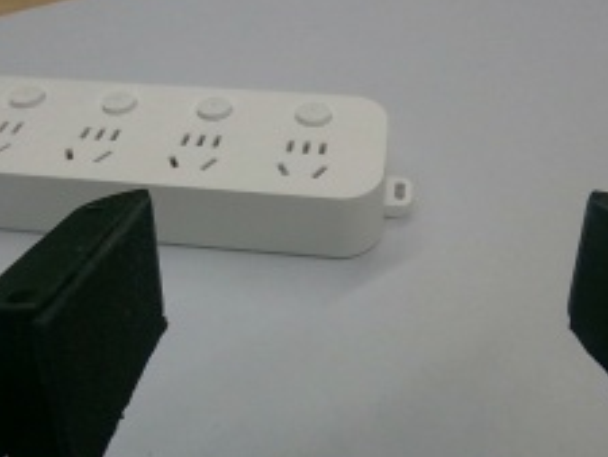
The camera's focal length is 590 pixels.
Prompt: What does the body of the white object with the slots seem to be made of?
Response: It seems to be made of smooth white plastic.

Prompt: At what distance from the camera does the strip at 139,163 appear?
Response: 231 mm

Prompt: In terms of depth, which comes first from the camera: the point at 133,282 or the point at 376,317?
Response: the point at 133,282

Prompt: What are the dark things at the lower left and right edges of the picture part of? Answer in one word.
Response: Gripper

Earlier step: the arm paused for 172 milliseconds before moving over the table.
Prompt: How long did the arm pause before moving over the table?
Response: The arm paused for 172 milliseconds.

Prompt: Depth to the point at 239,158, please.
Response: 232 mm

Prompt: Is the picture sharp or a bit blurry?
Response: The picture is a bit blurry and lacks fine detail.

